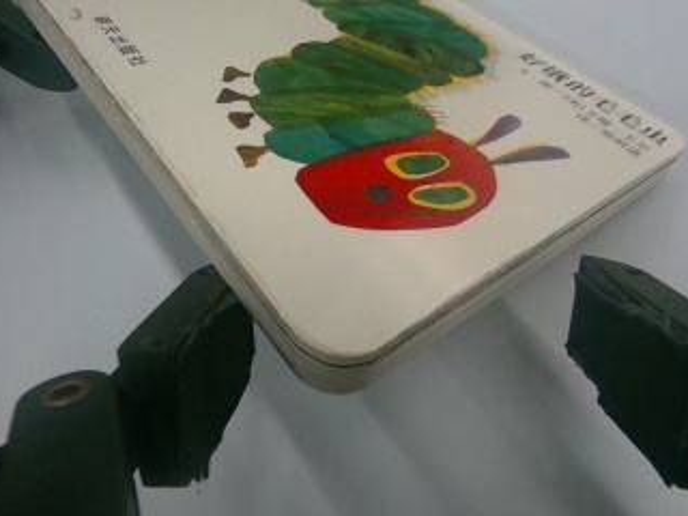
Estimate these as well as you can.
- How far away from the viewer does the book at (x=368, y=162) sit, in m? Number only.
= 0.105
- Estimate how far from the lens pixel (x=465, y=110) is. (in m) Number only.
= 0.128
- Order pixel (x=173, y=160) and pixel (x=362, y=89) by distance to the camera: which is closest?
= pixel (x=173, y=160)
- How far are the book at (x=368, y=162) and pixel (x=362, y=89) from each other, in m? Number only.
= 0.039
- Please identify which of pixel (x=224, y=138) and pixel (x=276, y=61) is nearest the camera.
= pixel (x=224, y=138)
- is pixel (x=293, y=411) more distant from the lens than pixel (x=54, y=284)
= No.
